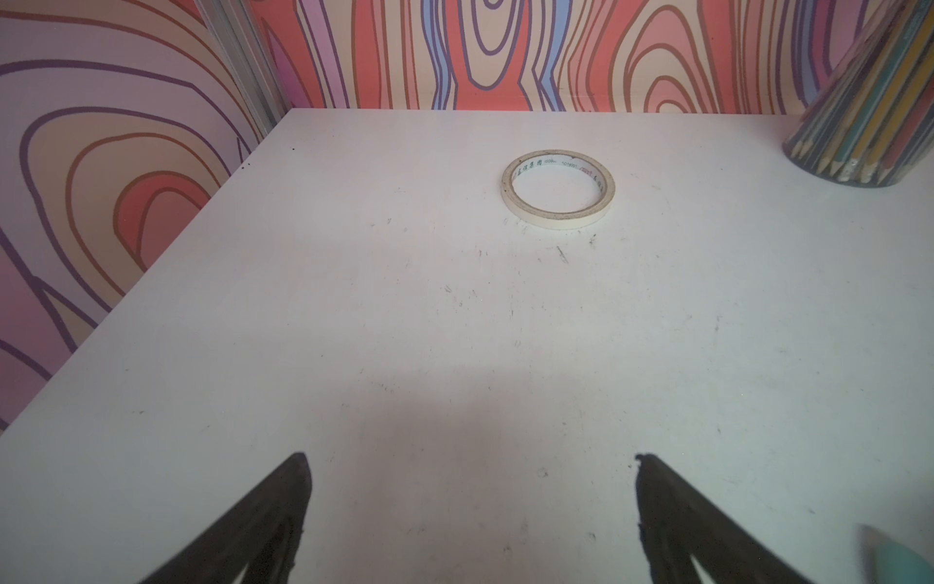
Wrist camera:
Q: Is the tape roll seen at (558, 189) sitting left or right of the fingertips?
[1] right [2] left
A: 1
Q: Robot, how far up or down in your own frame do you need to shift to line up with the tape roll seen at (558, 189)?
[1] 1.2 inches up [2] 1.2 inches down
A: 1
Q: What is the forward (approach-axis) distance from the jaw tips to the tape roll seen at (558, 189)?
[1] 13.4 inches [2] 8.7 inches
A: 2
